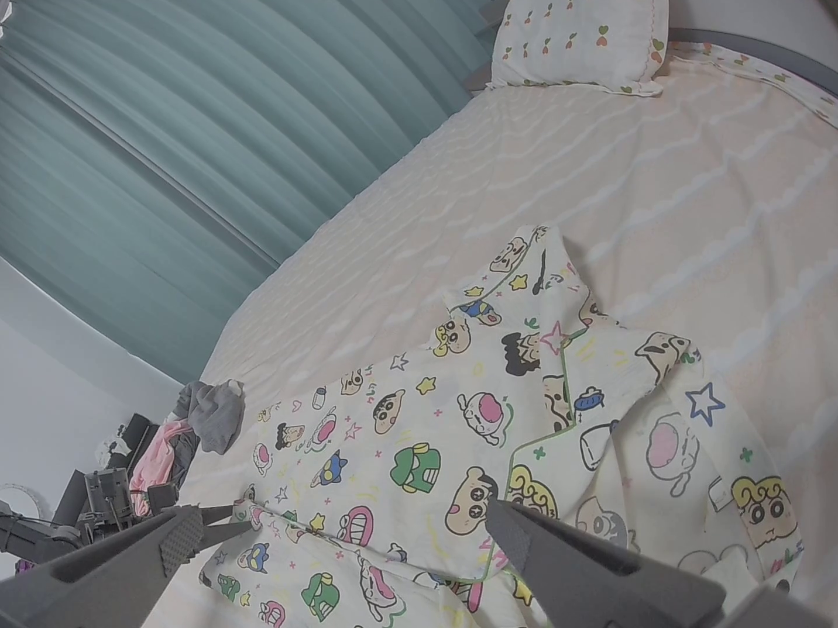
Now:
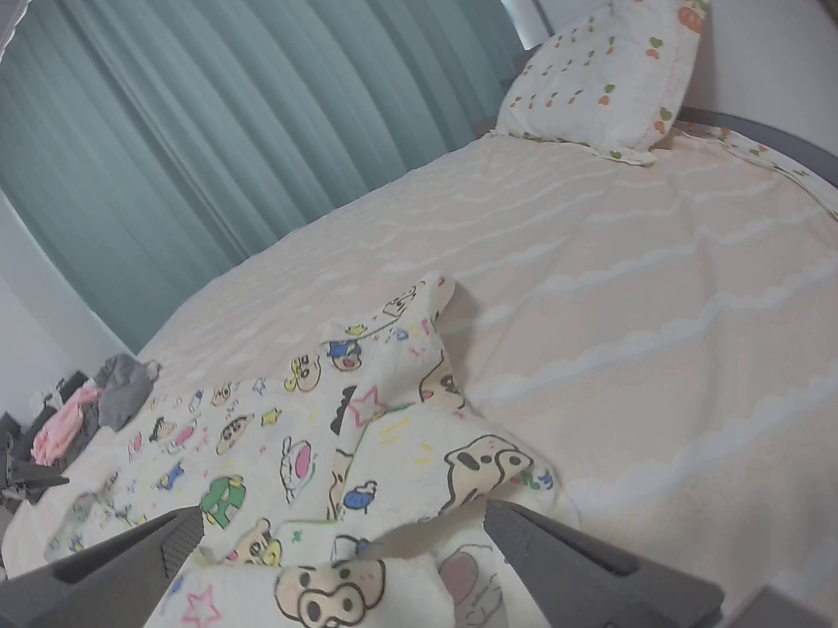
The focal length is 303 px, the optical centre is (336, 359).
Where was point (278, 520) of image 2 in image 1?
[494, 459]
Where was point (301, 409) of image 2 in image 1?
[459, 369]
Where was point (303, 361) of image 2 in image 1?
[448, 327]
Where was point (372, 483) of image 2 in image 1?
[591, 388]
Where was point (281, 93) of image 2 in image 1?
[270, 98]
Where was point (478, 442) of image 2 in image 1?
[652, 338]
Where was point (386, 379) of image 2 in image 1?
[562, 314]
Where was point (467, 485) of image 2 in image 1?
[663, 363]
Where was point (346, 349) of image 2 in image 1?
[479, 309]
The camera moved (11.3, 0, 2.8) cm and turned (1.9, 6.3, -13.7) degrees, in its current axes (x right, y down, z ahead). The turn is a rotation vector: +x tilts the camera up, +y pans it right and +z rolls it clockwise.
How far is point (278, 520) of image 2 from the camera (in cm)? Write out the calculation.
In image 1: (494, 459)
Lens distortion: too large to triangulate
Estimated depth: about 18.9 cm
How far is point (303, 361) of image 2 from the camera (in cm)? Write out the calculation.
In image 1: (448, 327)
Lens distortion: small
Without the rotation = (448, 327) rotated by (-1.9, -6.3, 13.7) degrees = (415, 361)
Parallax in x = 415 - 303 = 112 px
Pixels from centre = 415 - 336 = 79 px
Depth = (focal length * move right - pixels from centre * move ahead) / parallax = (303 * 11.3 - 79 * 2.8) / 112 = (3423.9 - 221.2) / 112 = 3202.7 / 112 = 28.6 cm
